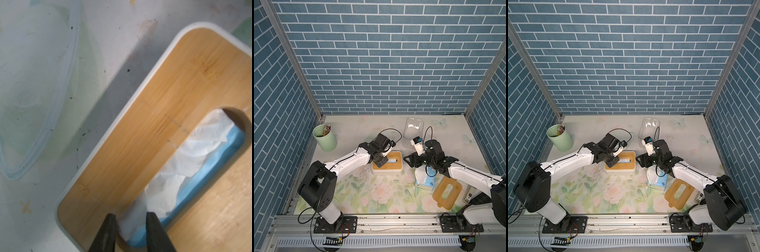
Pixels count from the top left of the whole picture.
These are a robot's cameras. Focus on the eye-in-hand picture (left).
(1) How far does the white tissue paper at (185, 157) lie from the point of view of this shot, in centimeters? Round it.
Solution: 9
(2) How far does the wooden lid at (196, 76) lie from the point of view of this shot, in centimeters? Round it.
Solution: 9
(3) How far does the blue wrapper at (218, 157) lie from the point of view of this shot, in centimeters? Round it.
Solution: 9
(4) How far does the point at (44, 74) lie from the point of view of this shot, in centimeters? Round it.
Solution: 20
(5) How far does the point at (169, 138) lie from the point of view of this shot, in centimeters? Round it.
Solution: 9
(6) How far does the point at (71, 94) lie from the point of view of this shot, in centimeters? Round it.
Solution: 19
